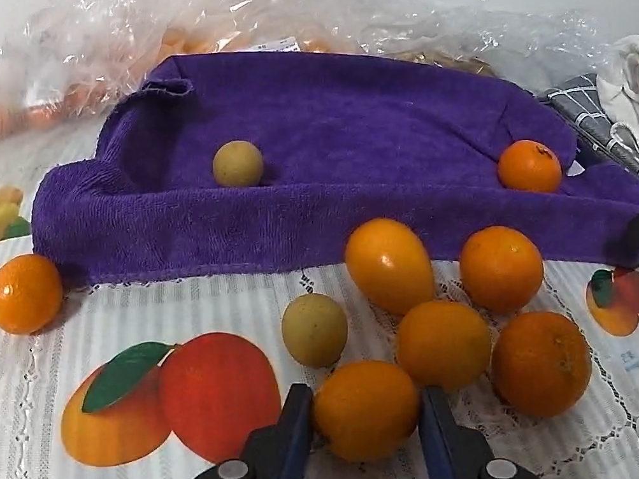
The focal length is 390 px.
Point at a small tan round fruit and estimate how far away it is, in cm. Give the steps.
Pixel: (313, 324)
Endpoints: (314, 293), (314, 367)
Span in pixels = 367 − 293 = 74 px
Actual span ≈ 2.6 cm
Distance from the camera = focal length × actual span / span in pixels = 390 × 2.6 / 74 = 13.7 cm
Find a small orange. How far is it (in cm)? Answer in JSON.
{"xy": [529, 165], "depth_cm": 21.8}
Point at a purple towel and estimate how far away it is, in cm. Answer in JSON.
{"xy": [358, 140], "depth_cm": 24.7}
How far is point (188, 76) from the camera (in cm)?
24.7
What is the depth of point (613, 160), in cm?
32.6
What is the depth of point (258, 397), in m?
0.128
